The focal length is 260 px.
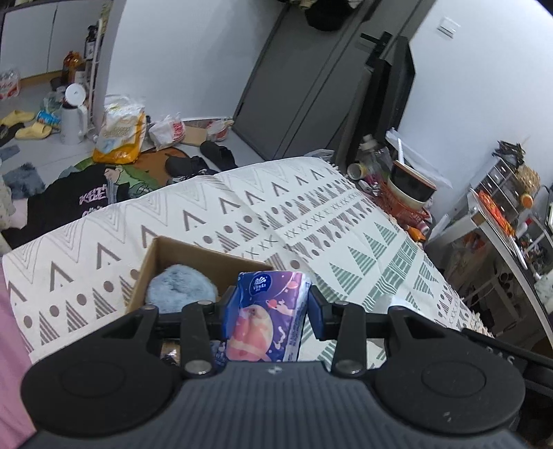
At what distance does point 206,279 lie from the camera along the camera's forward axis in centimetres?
29.6

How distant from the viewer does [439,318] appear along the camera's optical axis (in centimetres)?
49.3

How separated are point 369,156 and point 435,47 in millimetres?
651

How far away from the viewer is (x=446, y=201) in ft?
3.111

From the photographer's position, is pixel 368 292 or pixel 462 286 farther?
pixel 462 286

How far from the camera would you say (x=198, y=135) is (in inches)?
52.89

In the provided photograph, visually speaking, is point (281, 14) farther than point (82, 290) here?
Yes

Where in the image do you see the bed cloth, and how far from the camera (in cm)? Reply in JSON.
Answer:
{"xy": [311, 221], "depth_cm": 55.1}

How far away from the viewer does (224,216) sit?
1.500 ft

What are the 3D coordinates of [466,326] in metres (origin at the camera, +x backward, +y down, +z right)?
(-0.521, 0.261, 0.523)

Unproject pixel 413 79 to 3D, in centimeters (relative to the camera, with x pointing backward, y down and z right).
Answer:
(-85.7, -65.6, 60.4)

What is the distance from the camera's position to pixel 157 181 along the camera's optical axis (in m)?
1.029

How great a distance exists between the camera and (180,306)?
9.91 inches

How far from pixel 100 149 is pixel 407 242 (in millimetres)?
1240

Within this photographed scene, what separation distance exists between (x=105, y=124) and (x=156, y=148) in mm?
341

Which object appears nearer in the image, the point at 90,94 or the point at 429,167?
the point at 429,167

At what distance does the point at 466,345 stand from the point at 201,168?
3.902 ft

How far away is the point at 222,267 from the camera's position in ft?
1.002
